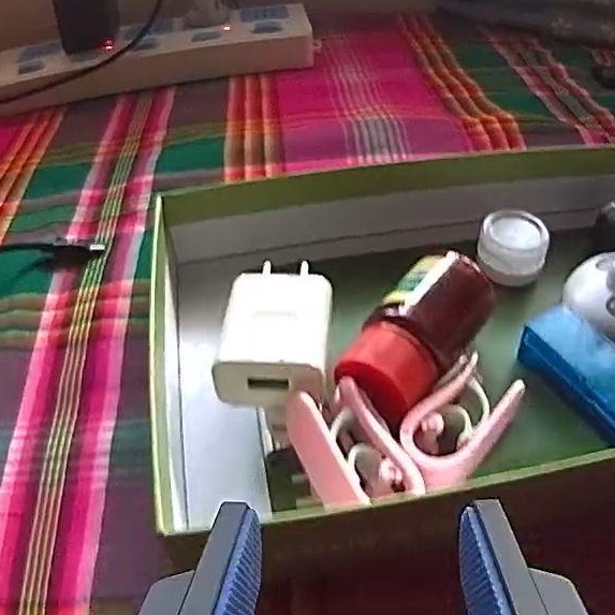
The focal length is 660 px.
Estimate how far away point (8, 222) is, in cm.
29.4
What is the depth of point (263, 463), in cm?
19.8
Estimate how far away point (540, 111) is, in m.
0.374
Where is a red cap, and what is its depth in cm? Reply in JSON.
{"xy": [387, 368], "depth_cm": 18.9}
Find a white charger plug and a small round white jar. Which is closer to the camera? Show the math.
White charger plug: at (273, 337), depth ≈ 19.1 cm
Small round white jar: at (511, 247), depth ≈ 24.3 cm
Depths: 19.1 < 24.3
Answer: white charger plug
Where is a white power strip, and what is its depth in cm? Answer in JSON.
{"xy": [141, 61], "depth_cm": 38.7}
